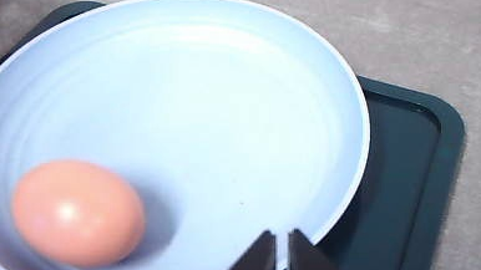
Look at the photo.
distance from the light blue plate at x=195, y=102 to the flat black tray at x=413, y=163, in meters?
approximately 0.123 meters
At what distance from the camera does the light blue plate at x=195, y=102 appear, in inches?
approximately 12.4 inches
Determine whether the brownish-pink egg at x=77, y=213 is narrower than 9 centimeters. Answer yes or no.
yes
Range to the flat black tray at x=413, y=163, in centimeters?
approximately 29.2 centimeters
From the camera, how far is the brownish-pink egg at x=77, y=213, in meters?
approximately 0.226 meters
